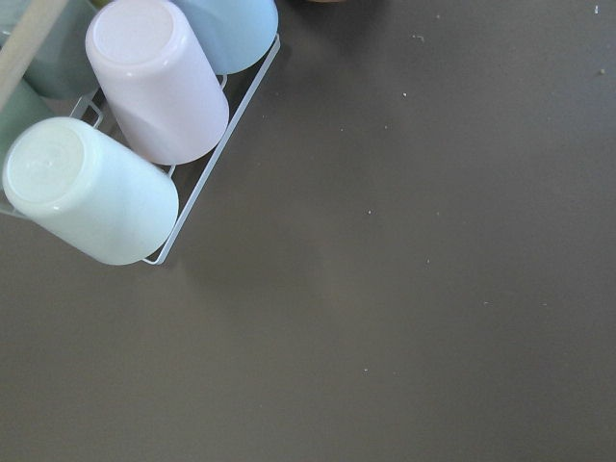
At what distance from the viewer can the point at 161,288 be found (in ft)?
1.281

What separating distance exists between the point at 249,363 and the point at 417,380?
0.143 metres

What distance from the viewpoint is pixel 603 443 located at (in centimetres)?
37.5

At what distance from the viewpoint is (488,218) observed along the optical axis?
1.298ft

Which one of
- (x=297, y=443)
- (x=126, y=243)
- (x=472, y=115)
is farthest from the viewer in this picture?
(x=472, y=115)

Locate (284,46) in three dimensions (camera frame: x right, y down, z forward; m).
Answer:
(-0.022, -0.173, 0.413)

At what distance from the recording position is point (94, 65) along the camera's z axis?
9.84 inches

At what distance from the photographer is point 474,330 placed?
15.17 inches

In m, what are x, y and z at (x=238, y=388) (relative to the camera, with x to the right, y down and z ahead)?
(-0.060, 0.132, 0.381)

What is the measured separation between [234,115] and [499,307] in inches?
11.33

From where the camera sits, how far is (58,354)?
38.5cm

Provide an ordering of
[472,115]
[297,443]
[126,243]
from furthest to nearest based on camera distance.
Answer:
[472,115]
[297,443]
[126,243]

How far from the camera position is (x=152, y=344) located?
1.264ft

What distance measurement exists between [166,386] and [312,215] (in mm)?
193

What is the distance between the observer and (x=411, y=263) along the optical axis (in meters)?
0.392

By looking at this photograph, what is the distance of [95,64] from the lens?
0.249 m

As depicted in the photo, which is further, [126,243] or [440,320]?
[440,320]

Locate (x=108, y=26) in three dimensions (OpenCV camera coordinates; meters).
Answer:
(-0.111, -0.115, 0.249)

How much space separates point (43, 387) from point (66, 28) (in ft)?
0.951

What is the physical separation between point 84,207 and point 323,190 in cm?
21.0

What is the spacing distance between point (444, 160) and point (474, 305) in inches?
5.15

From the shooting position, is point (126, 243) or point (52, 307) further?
point (52, 307)

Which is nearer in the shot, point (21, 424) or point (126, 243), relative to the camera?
point (126, 243)
